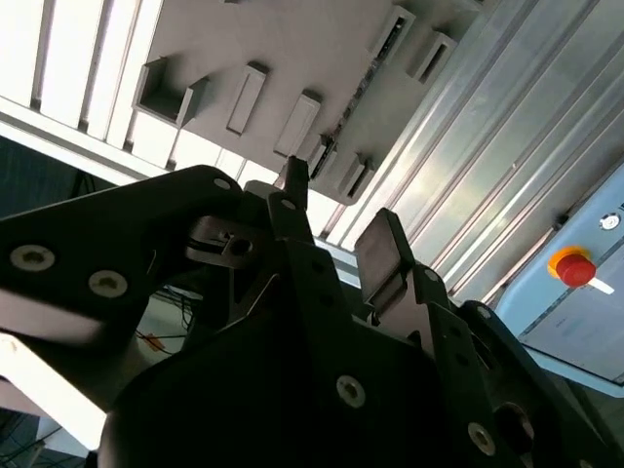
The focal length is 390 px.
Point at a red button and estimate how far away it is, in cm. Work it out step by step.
Location: (575, 270)
Endpoints: (563, 282), (586, 259)
Apparent size = √((586 − 563)² + (282 − 259)²) = 33 px
Actual size ≈ 2.7 cm
Depth = focal length × actual size / apparent size = 390 × 2.7 / 33 = 31.9 cm
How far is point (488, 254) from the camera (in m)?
0.40
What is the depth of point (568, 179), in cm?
35.1
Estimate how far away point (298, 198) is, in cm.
12.9
